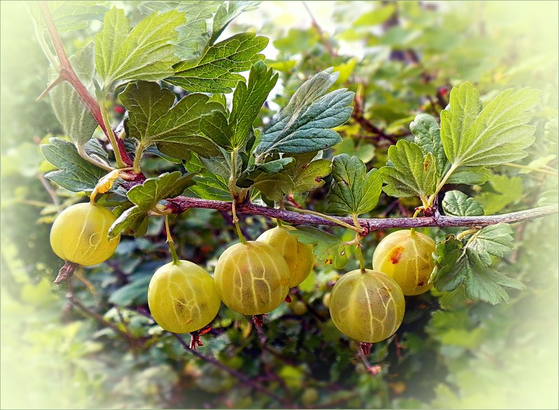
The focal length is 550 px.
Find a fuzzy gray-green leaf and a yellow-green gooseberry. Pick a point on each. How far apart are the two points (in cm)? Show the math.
Fuzzy gray-green leaf: at (309, 118), depth ≈ 12.7 cm
Yellow-green gooseberry: at (251, 278), depth ≈ 12.7 cm
Offset in the image plane ≈ 3.9 cm
Depth offset = 12.7 - 12.7 = 0.0 cm
Total distance = sqrt(offset in the image plane^2 + depth offset^2) = sqrt(3.9^2 + 0.0^2) = 3.9 cm
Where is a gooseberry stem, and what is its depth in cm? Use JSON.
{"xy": [325, 217], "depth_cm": 13.9}
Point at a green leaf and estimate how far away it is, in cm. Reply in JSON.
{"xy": [72, 100], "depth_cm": 13.9}
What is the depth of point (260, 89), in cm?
11.8
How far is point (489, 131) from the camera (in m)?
0.137
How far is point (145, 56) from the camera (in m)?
0.129
